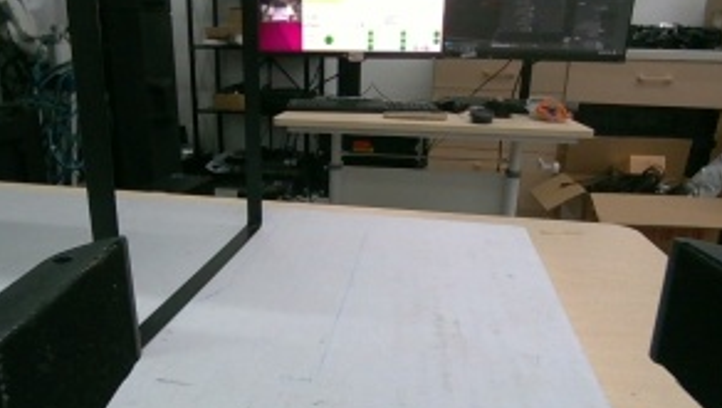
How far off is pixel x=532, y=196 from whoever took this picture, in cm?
219

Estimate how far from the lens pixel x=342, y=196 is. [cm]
182

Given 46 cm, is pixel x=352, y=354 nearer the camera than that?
Yep.

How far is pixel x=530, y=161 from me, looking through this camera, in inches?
86

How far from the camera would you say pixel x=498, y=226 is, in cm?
45

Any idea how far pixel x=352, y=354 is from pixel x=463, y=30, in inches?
62

